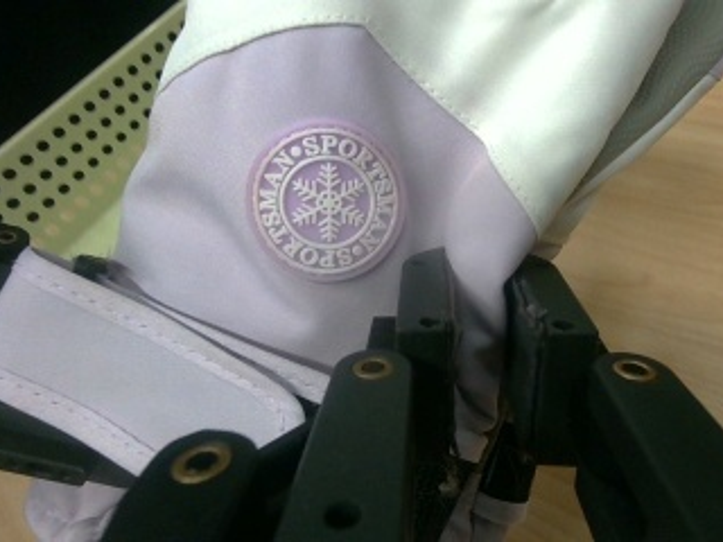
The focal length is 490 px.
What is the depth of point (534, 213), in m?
0.09
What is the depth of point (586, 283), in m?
0.25
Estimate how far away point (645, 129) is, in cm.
10.0
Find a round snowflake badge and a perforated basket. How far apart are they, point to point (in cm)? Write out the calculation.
Round snowflake badge: at (326, 190), depth ≈ 9.1 cm
Perforated basket: at (46, 186), depth ≈ 36.8 cm
Gap across the image ≈ 27.3 cm
Depth gap = 36.8 − 9.1 = 27.7 cm
Distance = √(gap across the image² + depth gap²) = √(27.3² + 27.7²) = 38.9 cm
